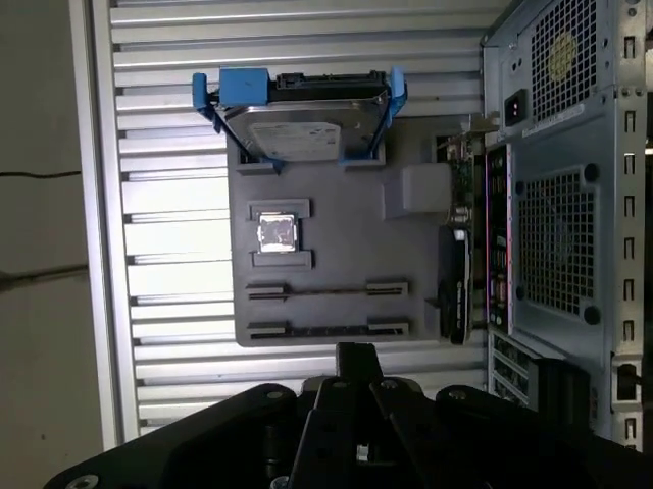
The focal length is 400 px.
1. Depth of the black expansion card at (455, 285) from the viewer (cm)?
30.6
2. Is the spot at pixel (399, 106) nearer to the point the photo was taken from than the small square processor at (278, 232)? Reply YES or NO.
YES
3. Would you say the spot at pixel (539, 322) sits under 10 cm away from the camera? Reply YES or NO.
NO
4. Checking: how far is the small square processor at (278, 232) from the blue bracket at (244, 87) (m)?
0.160
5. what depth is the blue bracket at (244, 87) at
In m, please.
0.217
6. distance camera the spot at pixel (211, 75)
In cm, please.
37.1
